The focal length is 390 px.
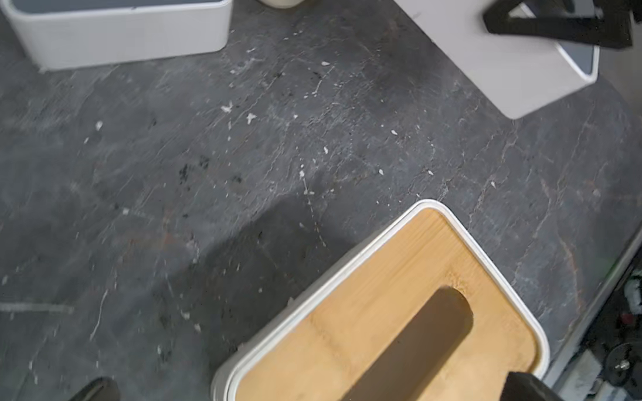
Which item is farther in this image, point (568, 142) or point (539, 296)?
point (568, 142)

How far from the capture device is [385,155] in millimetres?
416

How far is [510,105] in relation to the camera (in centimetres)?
30.3

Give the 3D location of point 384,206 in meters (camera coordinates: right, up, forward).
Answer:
(0.063, -0.005, 0.394)

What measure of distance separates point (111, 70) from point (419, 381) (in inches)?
13.79

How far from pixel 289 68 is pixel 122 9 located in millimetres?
166

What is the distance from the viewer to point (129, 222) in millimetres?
317

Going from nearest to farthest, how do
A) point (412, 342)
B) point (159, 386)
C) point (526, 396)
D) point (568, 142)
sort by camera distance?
point (526, 396), point (412, 342), point (159, 386), point (568, 142)

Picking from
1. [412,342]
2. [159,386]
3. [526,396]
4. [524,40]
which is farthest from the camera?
[159,386]

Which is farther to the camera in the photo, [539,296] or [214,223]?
[539,296]

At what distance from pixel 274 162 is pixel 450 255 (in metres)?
0.185

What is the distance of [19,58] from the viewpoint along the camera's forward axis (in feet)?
1.094

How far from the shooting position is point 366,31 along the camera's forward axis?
18.48 inches

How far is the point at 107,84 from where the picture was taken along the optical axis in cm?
35.0

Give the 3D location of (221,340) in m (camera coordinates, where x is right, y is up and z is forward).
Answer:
(-0.078, -0.101, 0.310)

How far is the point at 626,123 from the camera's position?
559 millimetres

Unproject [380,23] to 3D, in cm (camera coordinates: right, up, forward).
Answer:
(7.3, 20.6, 48.0)

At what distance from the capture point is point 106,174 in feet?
1.064

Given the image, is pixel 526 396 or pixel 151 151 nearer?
pixel 526 396

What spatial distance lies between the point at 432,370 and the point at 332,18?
1.232 feet

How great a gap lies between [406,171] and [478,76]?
137mm

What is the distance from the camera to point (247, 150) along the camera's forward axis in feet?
1.213

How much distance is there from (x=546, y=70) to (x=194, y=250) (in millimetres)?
292
